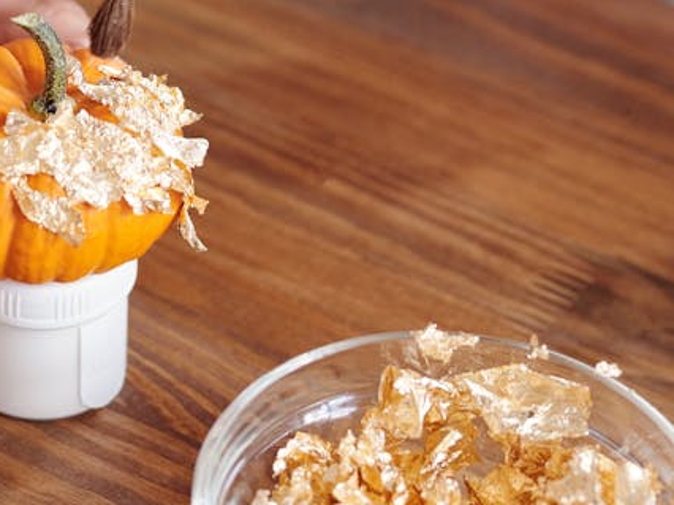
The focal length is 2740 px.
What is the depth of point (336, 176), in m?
0.78
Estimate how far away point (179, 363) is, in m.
0.71
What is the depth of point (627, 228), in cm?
77.1
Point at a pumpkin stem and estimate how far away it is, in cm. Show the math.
Pixel: (49, 64)
Edge pixels: (38, 15), (49, 116)
Size in the image = sqrt((49 - 38)**2 + (116 - 15)**2) = 102 px
True size ~ 2.5 cm
Depth = focal length * true size / size in the image = 2740 * 2.5 / 102 = 67.2 cm
